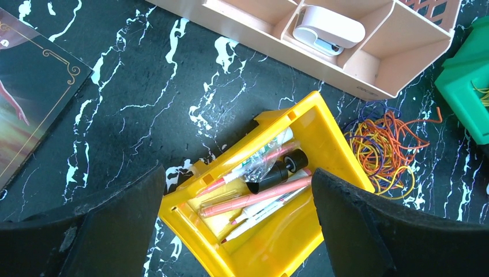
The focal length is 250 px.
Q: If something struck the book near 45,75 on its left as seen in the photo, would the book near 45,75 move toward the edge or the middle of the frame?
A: the middle
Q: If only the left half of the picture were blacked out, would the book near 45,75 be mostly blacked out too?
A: yes
